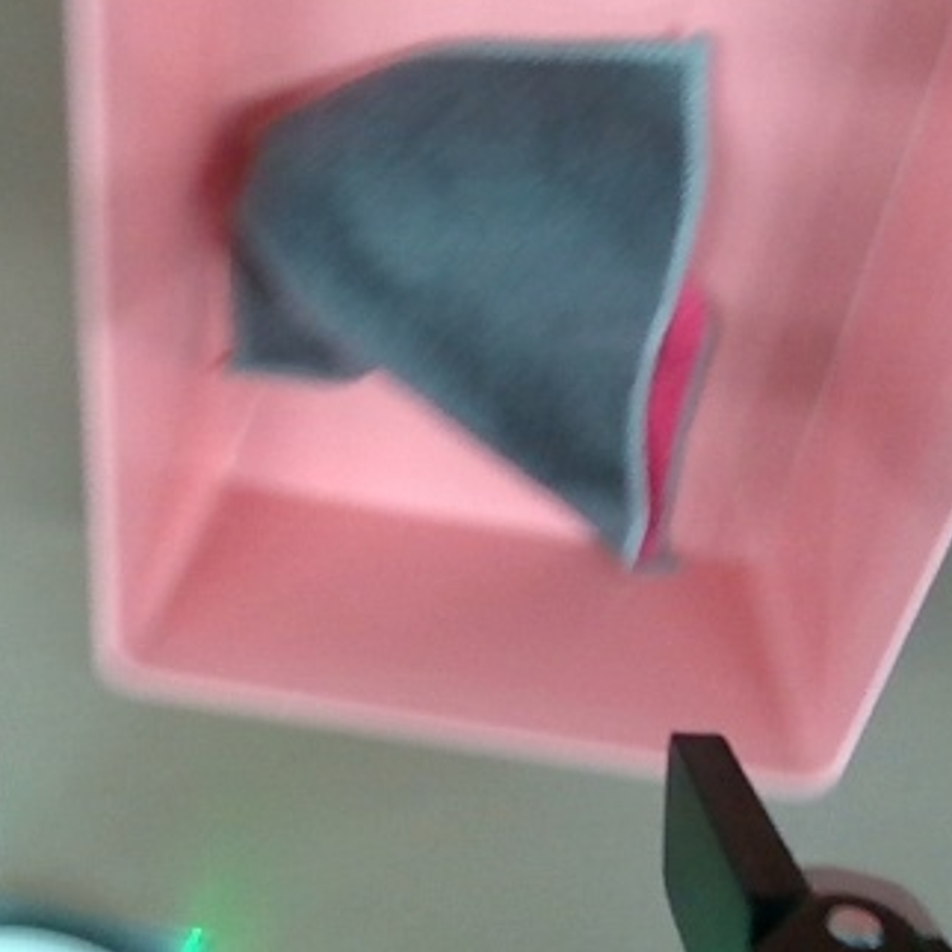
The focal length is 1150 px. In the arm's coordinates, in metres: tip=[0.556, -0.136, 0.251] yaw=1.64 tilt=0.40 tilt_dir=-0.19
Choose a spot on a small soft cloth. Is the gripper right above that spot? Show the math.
Small soft cloth: at (465, 226)
Going straight down, the gripper lands at: (448, 194)
Gap right in the image ≈ 0.006 m
Gap up in the image ≈ -0.010 m
Image right, in the arm's axes = (cos(yaw), sin(yaw)) = (cos(1.64), sin(1.64)) = (-0.069, 0.998)
Image up, in the arm's axes = (-sin(yaw), cos(yaw)) = (-0.998, -0.069)
Move = gap right * image right + gap up * image up = 0.006 * (-0.069, 0.998) + (-0.010) * (-0.998, -0.069) = (0.010, 0.007) m
Goal = tip + move = (0.556, -0.136) + (0.010, 0.007) = (0.566, -0.129) m
Length of the move = sqrt(0.010^2 + 0.007^2) = 0.012 m
Lined up (within 0.02 m)? 0.012 < 0.02, so yes
